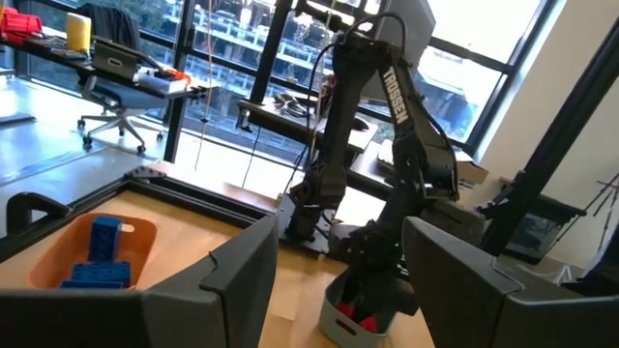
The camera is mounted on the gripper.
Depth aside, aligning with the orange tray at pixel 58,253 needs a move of 32.8 centimeters left and 16.7 centimeters down.
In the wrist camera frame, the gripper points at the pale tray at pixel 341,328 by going down.
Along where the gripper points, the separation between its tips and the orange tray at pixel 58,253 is 23.3 centimeters.
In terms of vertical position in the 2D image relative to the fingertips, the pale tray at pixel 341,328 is further down.
